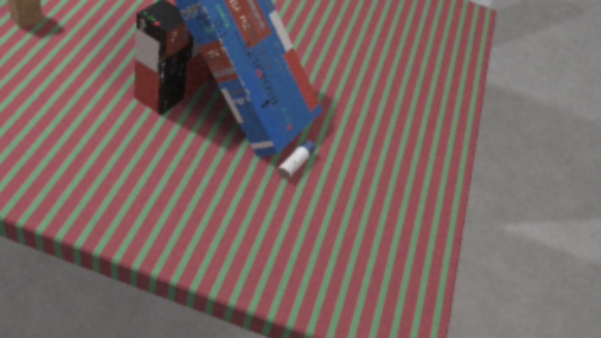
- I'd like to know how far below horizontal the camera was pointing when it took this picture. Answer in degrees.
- Approx. 47 degrees.
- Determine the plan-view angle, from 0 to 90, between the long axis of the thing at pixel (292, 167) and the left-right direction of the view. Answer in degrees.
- Approx. 58 degrees.
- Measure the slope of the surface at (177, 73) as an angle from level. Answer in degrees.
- Approx. 90 degrees.
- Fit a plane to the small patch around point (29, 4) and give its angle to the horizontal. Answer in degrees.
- Approx. 90 degrees.
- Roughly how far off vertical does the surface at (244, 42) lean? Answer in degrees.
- Approx. 44 degrees.
